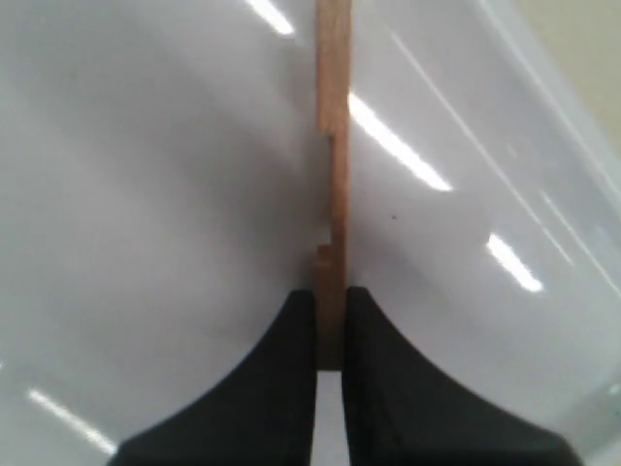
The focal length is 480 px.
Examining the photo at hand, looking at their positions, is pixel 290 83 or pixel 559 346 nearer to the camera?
pixel 290 83

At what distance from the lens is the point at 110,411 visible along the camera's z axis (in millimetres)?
132

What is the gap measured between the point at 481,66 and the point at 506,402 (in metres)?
0.094

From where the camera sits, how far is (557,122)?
0.361 ft

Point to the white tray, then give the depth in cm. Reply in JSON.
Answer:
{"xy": [147, 194], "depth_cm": 11.5}

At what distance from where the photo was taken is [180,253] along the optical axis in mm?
120

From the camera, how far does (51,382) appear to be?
128 millimetres

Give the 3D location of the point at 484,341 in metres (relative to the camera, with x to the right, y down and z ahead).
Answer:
(0.048, 0.035, 0.133)

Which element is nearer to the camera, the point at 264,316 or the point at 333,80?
the point at 333,80

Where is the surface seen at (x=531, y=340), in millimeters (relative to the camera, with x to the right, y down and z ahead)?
(61, 35, 133)

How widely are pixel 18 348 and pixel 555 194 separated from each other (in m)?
0.142

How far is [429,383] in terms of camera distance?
0.073 m

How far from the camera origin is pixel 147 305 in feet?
0.405

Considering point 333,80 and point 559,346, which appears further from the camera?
point 559,346

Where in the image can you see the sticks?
(333,147)

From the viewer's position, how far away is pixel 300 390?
0.073 m

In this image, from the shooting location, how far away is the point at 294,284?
0.124 meters

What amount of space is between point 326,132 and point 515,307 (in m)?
0.076

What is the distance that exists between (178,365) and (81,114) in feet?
0.224
